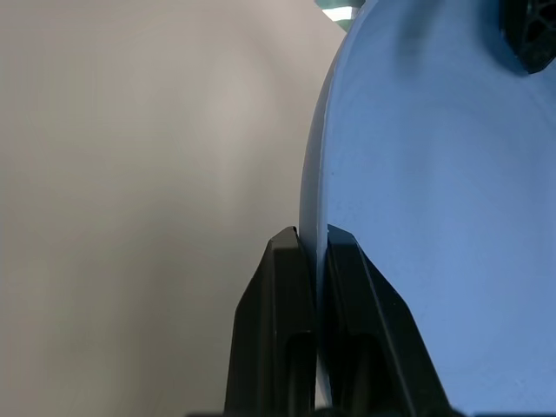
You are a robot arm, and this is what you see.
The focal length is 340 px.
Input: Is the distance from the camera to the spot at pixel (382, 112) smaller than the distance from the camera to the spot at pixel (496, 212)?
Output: yes
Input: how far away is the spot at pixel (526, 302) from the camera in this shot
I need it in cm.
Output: around 15.1 centimeters
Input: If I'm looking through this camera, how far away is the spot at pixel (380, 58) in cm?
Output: around 11.7 centimeters
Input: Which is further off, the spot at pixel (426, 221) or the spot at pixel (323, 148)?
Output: the spot at pixel (426, 221)
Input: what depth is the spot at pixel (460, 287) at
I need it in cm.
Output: around 13.8 centimeters
